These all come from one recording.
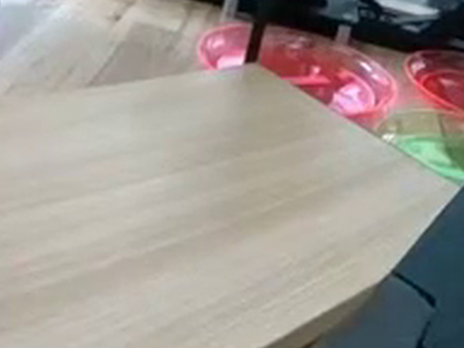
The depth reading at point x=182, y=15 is 70.9 centimetres.
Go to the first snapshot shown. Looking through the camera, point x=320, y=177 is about 42.0 centimetres away.
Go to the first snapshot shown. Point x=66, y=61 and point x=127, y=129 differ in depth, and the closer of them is point x=127, y=129.
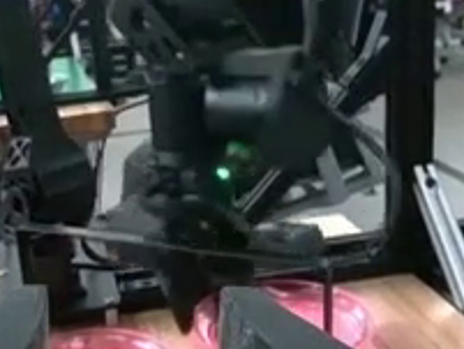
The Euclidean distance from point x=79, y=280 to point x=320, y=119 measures 32.1 centimetres.
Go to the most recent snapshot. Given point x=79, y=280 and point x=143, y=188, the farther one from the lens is point x=79, y=280.
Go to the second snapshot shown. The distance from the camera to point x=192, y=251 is 54.7 centimetres.
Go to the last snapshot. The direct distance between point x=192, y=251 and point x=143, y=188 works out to 6.1 centimetres.
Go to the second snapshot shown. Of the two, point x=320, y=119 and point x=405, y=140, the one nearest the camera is point x=320, y=119.
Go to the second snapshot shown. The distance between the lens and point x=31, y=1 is 67.0 centimetres.
